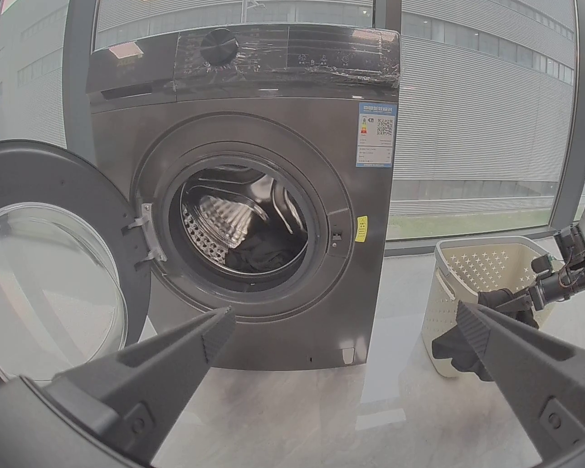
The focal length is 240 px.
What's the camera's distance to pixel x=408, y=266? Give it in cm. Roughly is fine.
107
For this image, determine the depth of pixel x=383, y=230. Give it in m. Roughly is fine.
0.44
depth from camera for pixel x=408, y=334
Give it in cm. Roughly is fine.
74
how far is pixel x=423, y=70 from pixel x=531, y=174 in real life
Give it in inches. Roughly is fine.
39
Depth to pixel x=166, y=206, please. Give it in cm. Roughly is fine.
45
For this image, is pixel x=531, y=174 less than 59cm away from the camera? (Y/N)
N
